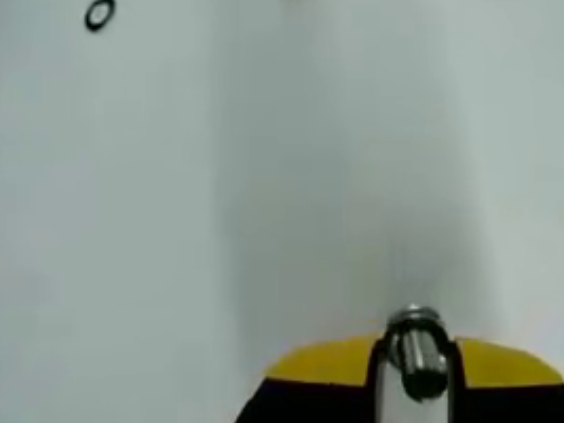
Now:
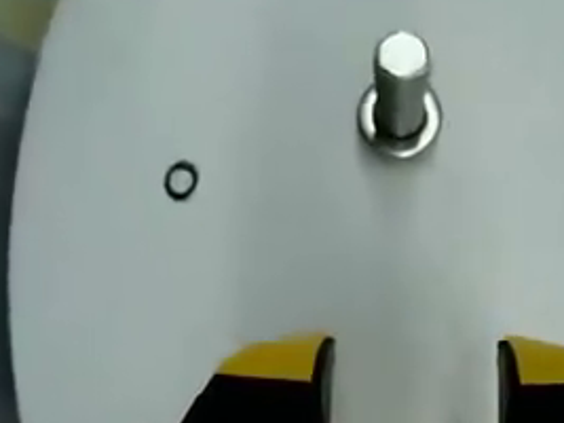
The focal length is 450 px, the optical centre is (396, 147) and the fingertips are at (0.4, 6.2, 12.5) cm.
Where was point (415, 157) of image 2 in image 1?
out of view
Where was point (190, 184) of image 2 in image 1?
[107, 13]
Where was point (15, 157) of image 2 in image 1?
out of view
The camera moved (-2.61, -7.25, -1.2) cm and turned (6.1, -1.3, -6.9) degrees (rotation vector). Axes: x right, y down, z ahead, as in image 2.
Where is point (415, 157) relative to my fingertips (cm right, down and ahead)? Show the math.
In image 1: out of view, so can't triangulate
Depth by eye ≈ 19.7 cm
Right of the camera = (x - centre x) · depth / focal length = (415 - 396) · 19.7 / 450 = 0.8 cm
Down from the camera = (y - centre y) · depth / focal length = (157 - 147) · 19.7 / 450 = 0.4 cm
From the fingertips = (right, down, depth) - fingertips = (0.8, 0.4, 19.7) - (0.4, 6.2, 12.5) = (0.4, -5.8, 7.2) cm
Is that point where the fingertips would close? no
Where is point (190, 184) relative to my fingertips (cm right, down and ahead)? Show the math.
In image 1: (107, 13)
Lens distortion: too large to triangulate
Depth by eye ≈ 19.1 cm
Right of the camera ≈ -9.5 cm
Down from the camera ≈ 1.7 cm
From the fingertips = (right, down, depth) - fingertips = (-9.5, 1.7, 19.1) - (0.4, 6.2, 12.5) = (-9.9, -4.5, 6.6) cm
Is that point where the fingertips would close? no
